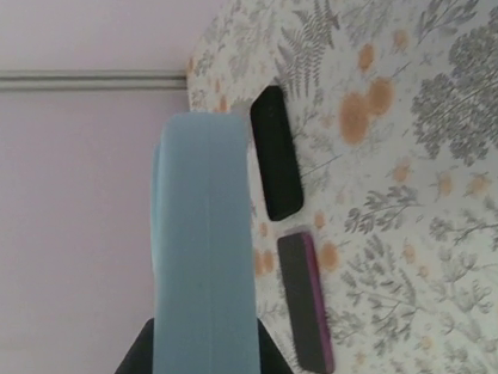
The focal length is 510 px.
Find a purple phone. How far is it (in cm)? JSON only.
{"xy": [297, 261], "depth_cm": 55.4}
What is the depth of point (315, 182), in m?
0.534
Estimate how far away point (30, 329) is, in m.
0.830
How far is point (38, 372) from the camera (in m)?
0.820
